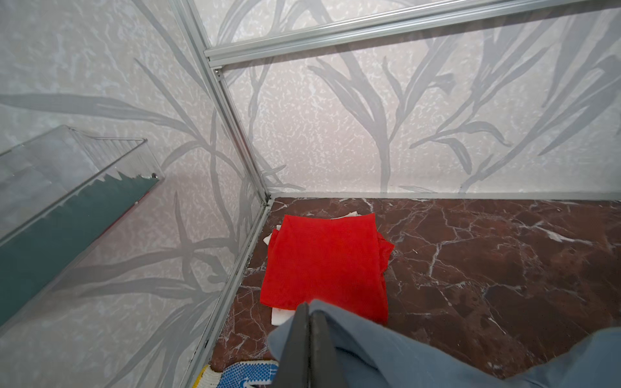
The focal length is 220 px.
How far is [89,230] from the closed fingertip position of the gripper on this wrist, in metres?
0.242

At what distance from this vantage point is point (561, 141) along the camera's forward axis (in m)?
0.475

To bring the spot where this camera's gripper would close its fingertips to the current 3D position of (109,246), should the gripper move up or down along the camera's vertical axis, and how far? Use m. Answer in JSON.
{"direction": "down", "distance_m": 0.025}

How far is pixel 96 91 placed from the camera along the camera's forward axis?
31.2 cm

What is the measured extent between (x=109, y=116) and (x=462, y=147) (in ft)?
2.302

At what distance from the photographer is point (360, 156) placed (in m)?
0.596

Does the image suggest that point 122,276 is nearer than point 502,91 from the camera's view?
Yes

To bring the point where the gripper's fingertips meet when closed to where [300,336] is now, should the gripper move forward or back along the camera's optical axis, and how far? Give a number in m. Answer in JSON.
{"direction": "back", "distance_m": 0.021}

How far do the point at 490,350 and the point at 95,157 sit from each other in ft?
2.163

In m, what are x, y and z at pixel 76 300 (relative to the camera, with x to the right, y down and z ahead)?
(-0.314, 0.137, 0.293)

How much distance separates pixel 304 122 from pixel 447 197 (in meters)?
0.431

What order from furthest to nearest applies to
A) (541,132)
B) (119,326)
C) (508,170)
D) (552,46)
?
(508,170) > (541,132) > (552,46) > (119,326)

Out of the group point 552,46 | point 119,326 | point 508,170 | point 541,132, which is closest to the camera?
point 119,326

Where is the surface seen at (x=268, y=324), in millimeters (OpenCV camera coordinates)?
(-82, 249, 440)

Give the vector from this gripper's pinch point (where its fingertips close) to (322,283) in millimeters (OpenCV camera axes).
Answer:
(28, 116, 335)

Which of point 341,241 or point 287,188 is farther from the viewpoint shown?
point 287,188

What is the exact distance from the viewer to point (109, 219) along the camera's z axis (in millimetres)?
226

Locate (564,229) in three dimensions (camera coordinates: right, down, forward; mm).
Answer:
(542, 72, 461)

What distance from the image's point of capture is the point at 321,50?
448 mm

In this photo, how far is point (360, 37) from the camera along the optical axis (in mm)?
404

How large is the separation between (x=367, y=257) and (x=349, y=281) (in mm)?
60

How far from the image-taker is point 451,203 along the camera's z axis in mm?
559

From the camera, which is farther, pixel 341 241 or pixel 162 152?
pixel 341 241

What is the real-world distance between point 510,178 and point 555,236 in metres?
0.153

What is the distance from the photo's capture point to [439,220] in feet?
1.744

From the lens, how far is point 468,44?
0.398 metres

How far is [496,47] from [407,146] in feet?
0.751
